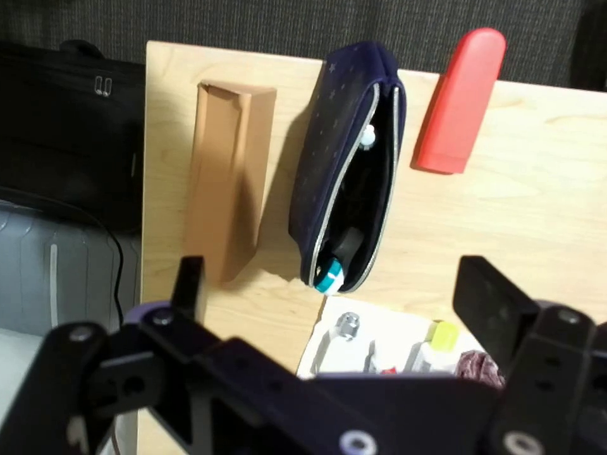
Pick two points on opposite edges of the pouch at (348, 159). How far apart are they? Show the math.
Real span ≈ 18.0 cm
Endpoints: (325, 275), (373, 41)
Span in pixels = √((373 - 325)² + (275 - 41)²) = 239 px
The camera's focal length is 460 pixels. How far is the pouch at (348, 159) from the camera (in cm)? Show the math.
Depth = focal length · real span / span in pixels = 460 · 18.0 / 239 = 34.6 cm
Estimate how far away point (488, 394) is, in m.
0.091
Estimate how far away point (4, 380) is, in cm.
114.6
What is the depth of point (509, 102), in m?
0.394
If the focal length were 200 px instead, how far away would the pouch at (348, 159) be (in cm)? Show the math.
Depth = focal length · real span / span in pixels = 200 · 18.0 / 239 = 15.1 cm
